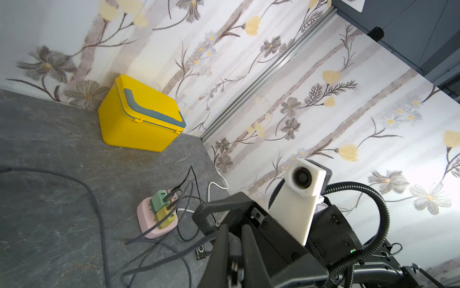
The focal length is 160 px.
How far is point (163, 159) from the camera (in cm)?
64.0
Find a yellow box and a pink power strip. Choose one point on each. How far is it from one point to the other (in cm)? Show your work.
Yellow box: at (141, 119), depth ≈ 46.3 cm
Pink power strip: at (146, 217), depth ≈ 41.8 cm
Offset in the image plane ≈ 24.8 cm
Depth offset = 46.3 - 41.8 = 4.5 cm
Total distance = sqrt(offset in the image plane^2 + depth offset^2) = sqrt(24.8^2 + 4.5^2) = 25.2 cm
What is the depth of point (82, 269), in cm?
29.7
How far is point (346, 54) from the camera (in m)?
0.76
